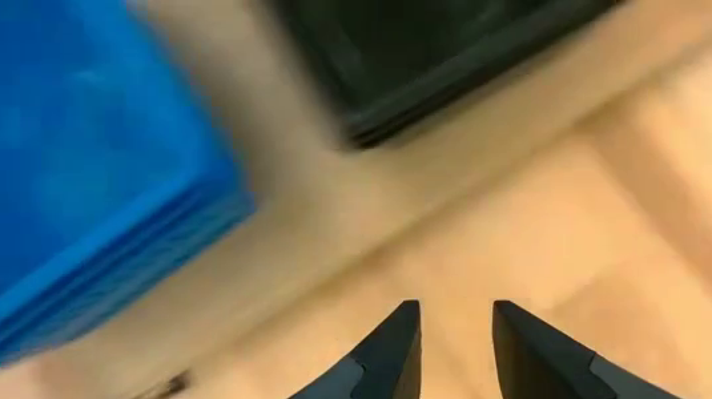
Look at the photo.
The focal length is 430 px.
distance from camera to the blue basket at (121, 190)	17.5 centimeters
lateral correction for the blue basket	left
